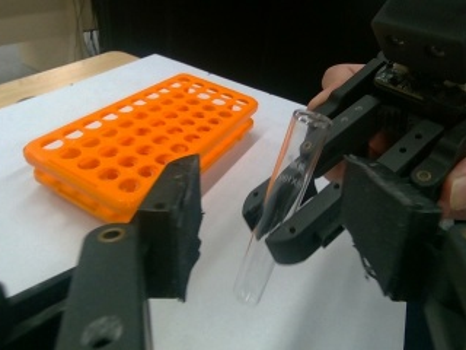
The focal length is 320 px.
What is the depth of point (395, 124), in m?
0.16
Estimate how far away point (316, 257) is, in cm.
28.8
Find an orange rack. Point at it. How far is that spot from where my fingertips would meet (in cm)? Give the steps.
Where the fingertips would meet: pixel (268, 180), depth ≈ 11.2 cm
Orange rack: pixel (99, 159), depth ≈ 27.4 cm
Ahead = object depth - fingertip depth = 27.4 - 11.2 = 16.2 cm
Right of the fingertips ≈ -13.1 cm
Down from the fingertips ≈ -1.5 cm
Distance = √(ahead² + right² + down²) = √(16.2² + (-13.1)² + (-1.5)²) = 20.9 cm
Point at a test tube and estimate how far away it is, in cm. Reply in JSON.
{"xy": [309, 124], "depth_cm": 11.5}
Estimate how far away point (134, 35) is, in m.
1.36
